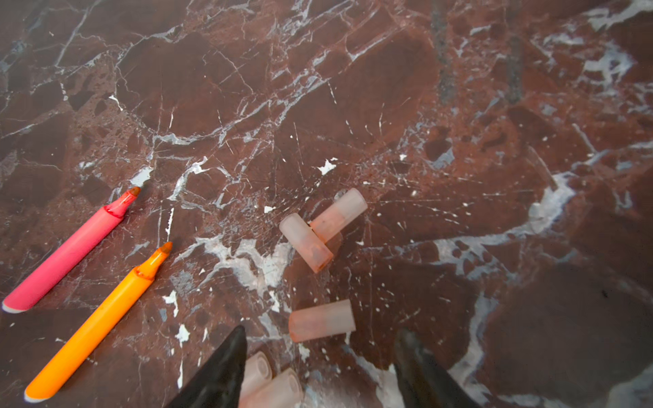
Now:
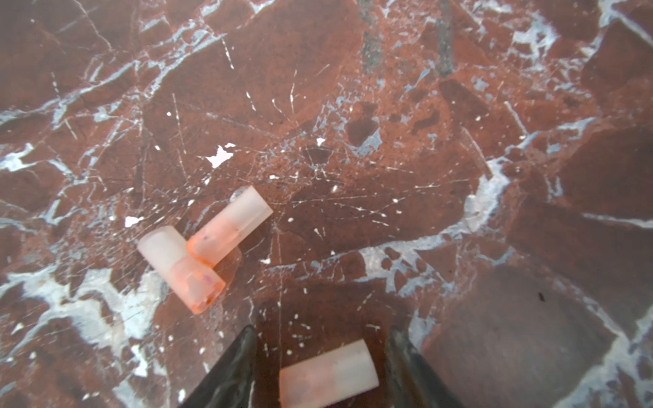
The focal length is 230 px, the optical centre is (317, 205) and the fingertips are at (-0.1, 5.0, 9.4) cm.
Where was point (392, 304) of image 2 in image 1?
[461, 284]
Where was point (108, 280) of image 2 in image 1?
[254, 246]
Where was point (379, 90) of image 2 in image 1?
[453, 116]
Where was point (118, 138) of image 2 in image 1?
[258, 153]
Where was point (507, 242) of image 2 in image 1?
[571, 244]
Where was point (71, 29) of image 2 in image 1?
[228, 80]
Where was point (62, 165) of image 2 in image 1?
[225, 170]
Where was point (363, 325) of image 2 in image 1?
[436, 297]
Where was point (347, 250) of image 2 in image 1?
[423, 240]
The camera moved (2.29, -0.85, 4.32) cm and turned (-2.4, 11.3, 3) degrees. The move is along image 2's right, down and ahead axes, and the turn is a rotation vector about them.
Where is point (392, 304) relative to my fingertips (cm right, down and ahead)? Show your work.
In image 1: (461, 284)
Lens distortion: small
With the camera's turn undone = (461, 284) rotated by (2.4, -11.3, -3) degrees = (406, 261)
Disparity in y = 261 - 304 = -43 px
Pixels from centre = 261 - 205 = 56 px
Depth = (focal length * move down - pixels from centre * move ahead) / disparity = (230 * (-0.85) - 56 * 4.32) / (-43) = (-195.5 - 241.92) / (-43) = -437.42 / (-43) = 10.2 cm
Right of the camera: about 3.3 cm
Down from the camera: about 4.1 cm
Offset = (right, down, depth) - fingertips = (3.3, 4.1, 10.2) - (-0.1, 5.0, 9.4) = (3.4, -0.9, 0.8) cm
Is that point where the fingertips would close? maybe
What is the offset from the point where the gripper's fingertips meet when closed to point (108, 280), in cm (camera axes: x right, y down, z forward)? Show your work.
In image 1: (254, 246)
Lens distortion: small
With the camera's turn undone = (254, 246) rotated by (2.4, -11.3, -3) degrees = (205, 244)
Disparity in x = 205 - 108 = 97 px
Pixels from centre = 205 - 317 = -112 px
Depth = (focal length * move right - pixels from centre * move ahead) / disparity = (230 * 2.29 - (-112) * 4.32) / 97 = (526.7 - (-483.84)) / 97 = 1010.54 / 97 = 10.4 cm
Right of the camera: about -9.5 cm
Down from the camera: about 3.2 cm
Offset = (right, down, depth) - fingertips = (-9.5, 3.2, 10.4) - (-0.1, 5.0, 9.4) = (-9.4, -1.8, 1.0) cm
Is that point where the fingertips would close? no
